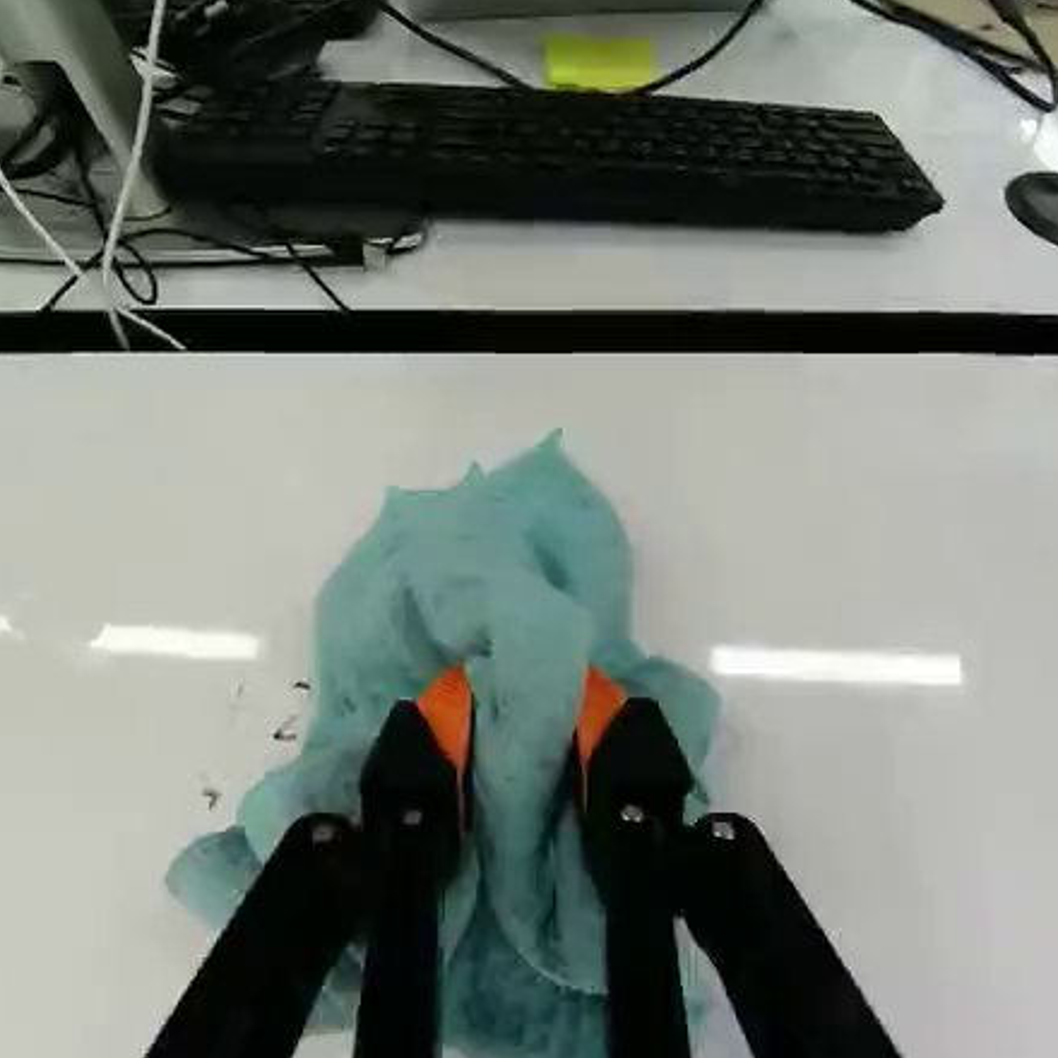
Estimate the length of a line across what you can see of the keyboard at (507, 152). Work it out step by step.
Real size ~ 42.7 cm
Endpoints: (170, 137), (922, 172)
Size in the image = sqrt((922 - 170)**2 + (172 - 137)**2) = 753 px
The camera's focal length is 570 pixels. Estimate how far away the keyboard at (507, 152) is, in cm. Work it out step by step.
Depth = focal length * real size / size in the image = 570 * 42.7 / 753 = 32.3 cm
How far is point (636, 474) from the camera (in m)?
0.260
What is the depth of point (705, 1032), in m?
0.166
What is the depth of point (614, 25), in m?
0.458
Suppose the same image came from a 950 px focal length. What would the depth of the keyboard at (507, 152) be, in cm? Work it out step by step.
Depth = focal length * real size / size in the image = 950 * 42.7 / 753 = 53.9 cm
